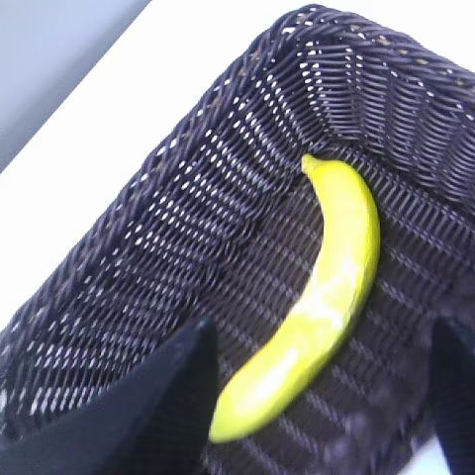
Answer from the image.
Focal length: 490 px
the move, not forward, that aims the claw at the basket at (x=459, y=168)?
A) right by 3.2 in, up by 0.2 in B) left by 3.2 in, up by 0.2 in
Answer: A
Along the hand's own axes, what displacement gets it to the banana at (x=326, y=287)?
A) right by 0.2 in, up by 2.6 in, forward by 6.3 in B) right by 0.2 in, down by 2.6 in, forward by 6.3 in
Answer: B
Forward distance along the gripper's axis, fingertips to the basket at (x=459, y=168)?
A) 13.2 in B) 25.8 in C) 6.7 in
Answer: C
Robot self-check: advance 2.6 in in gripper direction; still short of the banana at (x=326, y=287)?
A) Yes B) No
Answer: A
